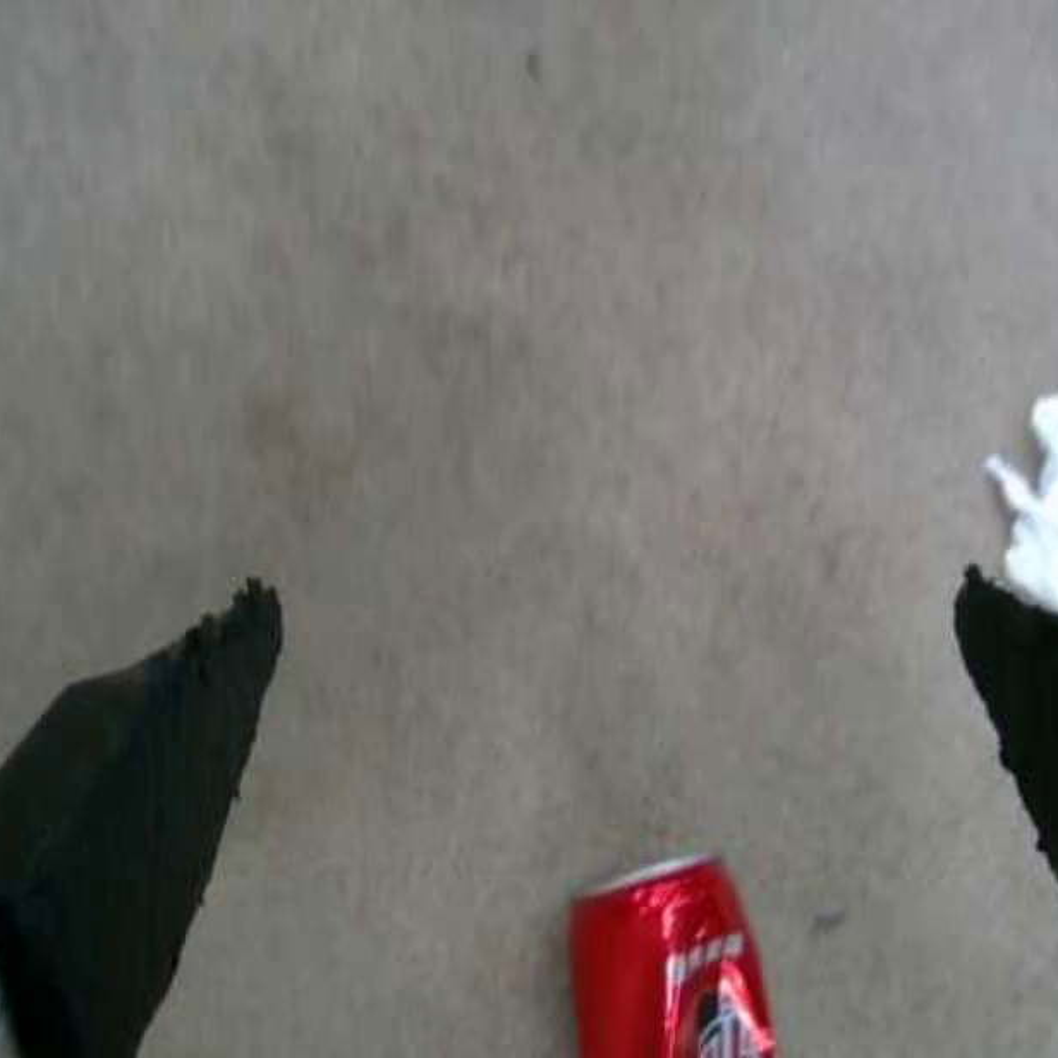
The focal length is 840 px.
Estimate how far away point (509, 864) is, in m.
0.290
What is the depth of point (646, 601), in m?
0.327
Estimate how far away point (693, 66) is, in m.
0.420
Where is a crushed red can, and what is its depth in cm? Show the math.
Pixel: (674, 1015)
Edges: (578, 1024), (768, 1007)
Apparent span = sqrt((768 - 578)**2 + (1024 - 1007)**2) = 191 px
Actual span ~ 6.0 cm
Depth = focal length * actual span / apparent span = 840 * 6.0 / 191 = 26.4 cm
